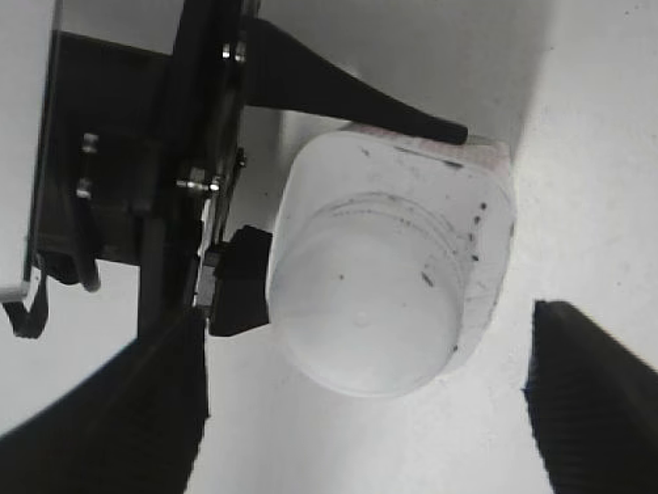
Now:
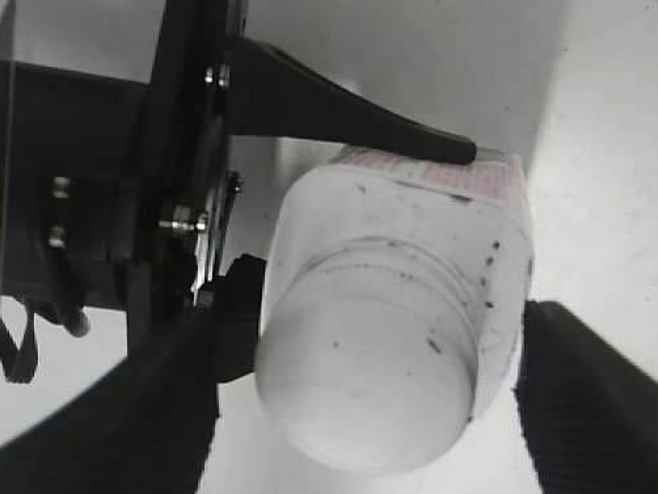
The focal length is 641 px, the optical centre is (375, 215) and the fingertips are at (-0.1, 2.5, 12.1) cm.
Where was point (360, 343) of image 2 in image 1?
[363, 276]
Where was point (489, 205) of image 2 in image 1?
[478, 171]
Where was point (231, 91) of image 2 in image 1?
[246, 65]
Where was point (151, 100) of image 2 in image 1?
[172, 69]
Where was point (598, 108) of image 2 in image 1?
[580, 103]
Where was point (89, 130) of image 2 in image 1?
[116, 93]
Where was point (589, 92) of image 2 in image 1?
[572, 88]
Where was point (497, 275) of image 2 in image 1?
[483, 233]
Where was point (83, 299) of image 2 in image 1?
[100, 253]
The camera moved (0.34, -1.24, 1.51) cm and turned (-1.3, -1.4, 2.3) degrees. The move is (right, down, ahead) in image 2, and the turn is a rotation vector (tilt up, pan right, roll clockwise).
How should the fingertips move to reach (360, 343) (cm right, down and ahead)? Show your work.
In image 1: (363, 276)
Lens distortion: small
With the camera's turn undone = (363, 276) rotated by (1.3, 1.4, -2.3) degrees = (381, 261)
Parallax in y = 261 - 343 = -82 px
Pixels from centre = 261 - 215 = 46 px
Depth = (focal length × move down - pixels from centre × move ahead) / parallax = (641 × (-1.24) - 46 × 1.51) / (-82) = (-794.84 - 69.46) / (-82) = -864.3 / (-82) = 10.5 cm
Right of the camera = (x - centre x) × depth / focal length = (360 - 375) × 10.5 / 641 = -0.2 cm
Down from the camera = (y - centre y) × depth / focal length = (343 - 215) × 10.5 / 641 = 2.1 cm
Offset = (right, down, depth) - fingertips = (-0.2, 2.1, 10.5) - (-0.1, 2.5, 12.1) = (-0.1, -0.4, -1.6) cm
Would the fingertips close on that exact spot? maybe
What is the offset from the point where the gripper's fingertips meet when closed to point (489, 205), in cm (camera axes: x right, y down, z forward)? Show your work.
In image 1: (478, 171)
Lens distortion: small
With the camera's turn undone = (478, 171) rotated by (1.3, 1.4, -2.3) degrees = (492, 152)
Parallax in y = 152 - 205 = -53 px
Pixels from centre = 152 - 215 = -63 px
Depth = (focal length × move down - pixels from centre × move ahead) / parallax = (641 × (-1.24) - (-63) × 1.51) / (-53) = (-794.84 - (-95.13)) / (-53) = -699.71 / (-53) = 13.2 cm
Right of the camera = (x - centre x) × depth / focal length = (489 - 375) × 13.2 / 641 = 2.3 cm
Down from the camera = (y - centre y) × depth / focal length = (205 - 215) × 13.2 / 641 = -0.2 cm
Offset = (right, down, depth) - fingertips = (2.3, -0.2, 13.2) - (-0.1, 2.5, 12.1) = (2.4, -2.7, 1.1) cm
Would the fingertips close on that exact spot? no
